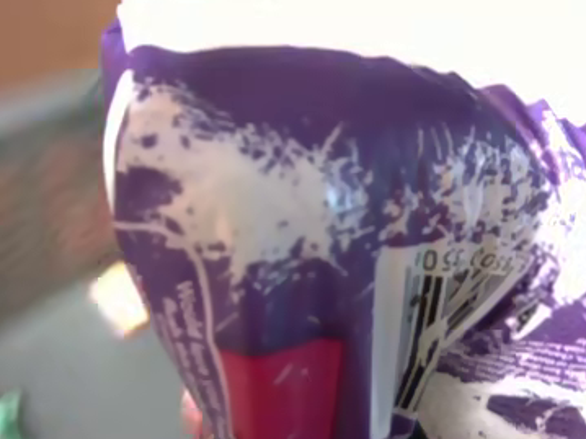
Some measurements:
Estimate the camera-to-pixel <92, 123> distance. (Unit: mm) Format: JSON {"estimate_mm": 309}
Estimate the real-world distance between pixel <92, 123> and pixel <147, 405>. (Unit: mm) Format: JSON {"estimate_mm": 268}
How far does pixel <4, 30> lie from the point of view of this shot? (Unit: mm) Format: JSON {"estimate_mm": 399}
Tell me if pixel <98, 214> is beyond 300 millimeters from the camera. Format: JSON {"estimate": true}
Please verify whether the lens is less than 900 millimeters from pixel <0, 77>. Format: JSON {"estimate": true}
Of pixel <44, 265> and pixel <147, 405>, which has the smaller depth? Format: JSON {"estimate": "pixel <44, 265>"}
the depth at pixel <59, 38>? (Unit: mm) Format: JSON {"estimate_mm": 438}
